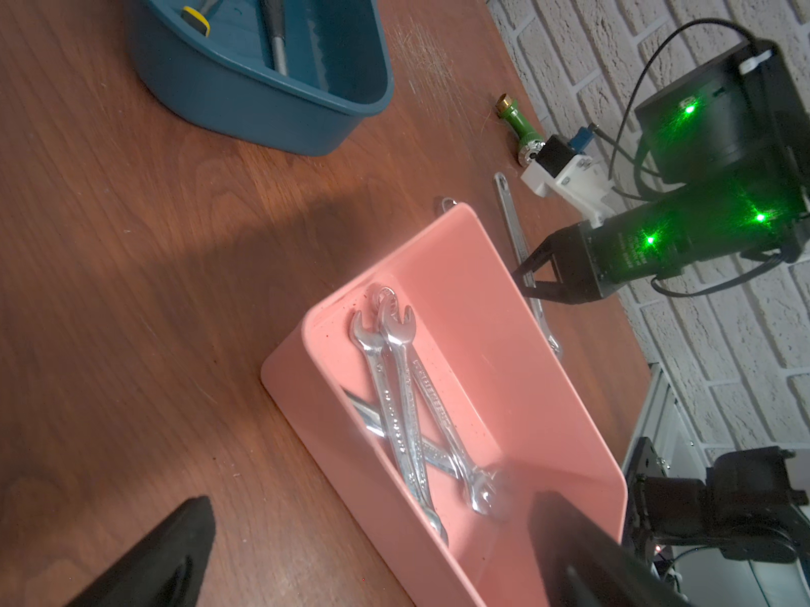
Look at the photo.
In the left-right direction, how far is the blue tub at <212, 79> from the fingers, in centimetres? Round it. left by 9 cm
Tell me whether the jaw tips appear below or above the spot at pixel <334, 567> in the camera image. above
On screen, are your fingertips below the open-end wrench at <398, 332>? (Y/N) Y
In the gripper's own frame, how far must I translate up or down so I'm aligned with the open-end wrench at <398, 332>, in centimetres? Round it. down by 5 cm
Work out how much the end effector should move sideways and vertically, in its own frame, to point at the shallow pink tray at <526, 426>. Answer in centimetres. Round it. right by 12 cm / down by 12 cm
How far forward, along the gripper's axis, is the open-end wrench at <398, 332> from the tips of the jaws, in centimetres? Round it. 16 cm
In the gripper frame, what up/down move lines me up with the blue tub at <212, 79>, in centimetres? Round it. up by 11 cm
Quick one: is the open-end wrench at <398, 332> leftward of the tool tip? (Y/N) N
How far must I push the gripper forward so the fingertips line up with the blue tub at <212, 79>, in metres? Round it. 0.15 m
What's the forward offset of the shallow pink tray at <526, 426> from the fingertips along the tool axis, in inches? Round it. 6 in
